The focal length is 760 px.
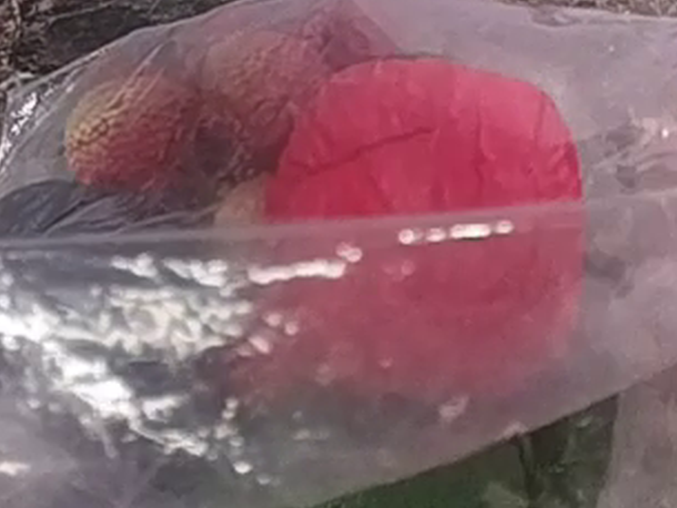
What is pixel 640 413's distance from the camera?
0.698 feet

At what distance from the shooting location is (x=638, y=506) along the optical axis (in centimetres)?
19.3

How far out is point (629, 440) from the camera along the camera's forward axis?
0.207 m

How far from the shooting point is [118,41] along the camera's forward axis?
36.9cm

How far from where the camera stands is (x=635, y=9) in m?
0.399

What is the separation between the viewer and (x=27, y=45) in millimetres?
373

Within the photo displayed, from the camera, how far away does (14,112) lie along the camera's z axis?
32.7cm
